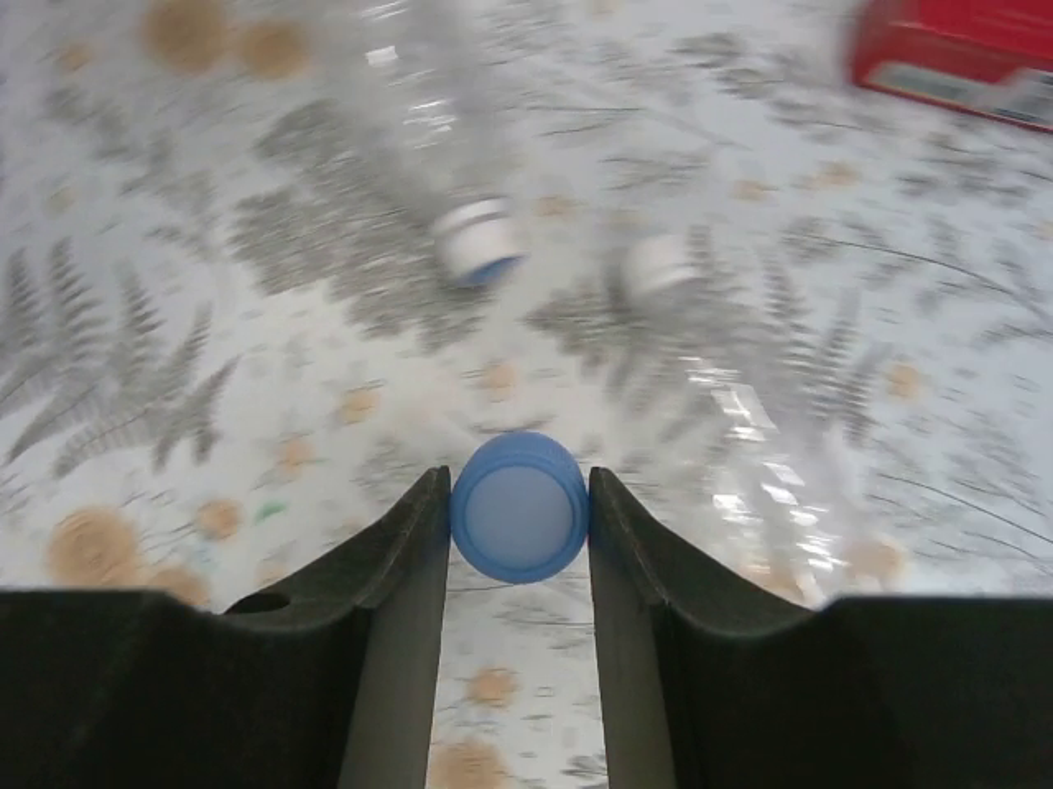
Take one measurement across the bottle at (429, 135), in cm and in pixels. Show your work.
Real size ≈ 6.1 cm
Edge pixels: (362, 151), (495, 120)
Apparent size = √((495 - 362)² + (151 - 120)²) = 137 px
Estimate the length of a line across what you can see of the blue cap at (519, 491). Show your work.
Real size ≈ 3.2 cm
Edge pixels: (519, 433), (519, 582)
Apparent size = 582 - 433 = 149 px
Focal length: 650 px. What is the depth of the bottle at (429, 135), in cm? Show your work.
Depth = focal length · real size / apparent size = 650 · 6.1 / 137 = 28.9 cm
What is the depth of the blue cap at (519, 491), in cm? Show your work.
Depth = focal length · real size / apparent size = 650 · 3.2 / 149 = 14.0 cm
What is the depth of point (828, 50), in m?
0.291
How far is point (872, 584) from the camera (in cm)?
27.8
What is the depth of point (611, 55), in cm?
29.1
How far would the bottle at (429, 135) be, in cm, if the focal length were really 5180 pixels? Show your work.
Depth = focal length · real size / apparent size = 5180 · 6.1 / 137 = 230.6 cm
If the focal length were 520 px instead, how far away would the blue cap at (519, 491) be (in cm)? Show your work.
Depth = focal length · real size / apparent size = 520 · 3.2 / 149 = 11.2 cm
